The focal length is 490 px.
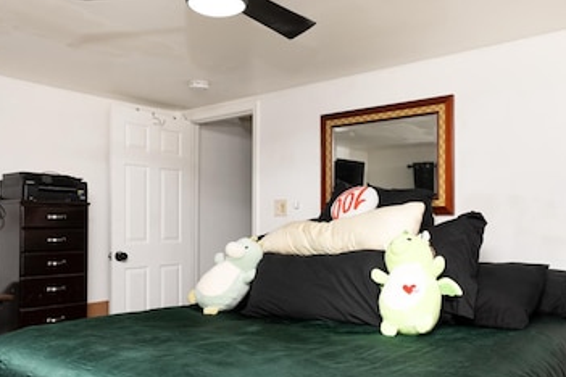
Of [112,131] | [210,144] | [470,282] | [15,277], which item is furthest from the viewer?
[210,144]

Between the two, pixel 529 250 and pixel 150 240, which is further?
pixel 150 240

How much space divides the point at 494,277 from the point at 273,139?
2.31 m

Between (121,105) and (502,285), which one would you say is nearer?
(502,285)

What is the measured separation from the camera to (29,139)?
3908mm

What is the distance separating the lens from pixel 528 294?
2.07m

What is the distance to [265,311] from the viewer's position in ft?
7.50

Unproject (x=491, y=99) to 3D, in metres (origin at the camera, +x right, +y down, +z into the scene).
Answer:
(1.26, -0.53, 2.95)

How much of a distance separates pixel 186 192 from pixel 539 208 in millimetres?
3010

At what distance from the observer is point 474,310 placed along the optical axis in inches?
79.7

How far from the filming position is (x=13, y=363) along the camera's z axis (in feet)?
5.40

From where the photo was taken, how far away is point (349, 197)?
2.75 metres

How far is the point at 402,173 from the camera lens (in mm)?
3254

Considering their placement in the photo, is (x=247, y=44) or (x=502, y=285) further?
(x=247, y=44)

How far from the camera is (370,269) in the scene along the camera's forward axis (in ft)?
7.05

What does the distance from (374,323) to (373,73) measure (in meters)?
2.06

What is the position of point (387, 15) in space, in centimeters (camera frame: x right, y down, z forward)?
(55, -89, 264)

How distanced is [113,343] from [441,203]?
7.02ft

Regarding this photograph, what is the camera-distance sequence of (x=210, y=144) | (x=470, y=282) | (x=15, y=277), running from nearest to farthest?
(x=470, y=282) → (x=15, y=277) → (x=210, y=144)

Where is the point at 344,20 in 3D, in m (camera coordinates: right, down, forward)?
(0.33, -0.88, 2.71)

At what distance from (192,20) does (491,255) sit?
215 cm

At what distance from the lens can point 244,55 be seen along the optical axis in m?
3.27

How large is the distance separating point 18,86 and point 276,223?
215 centimetres
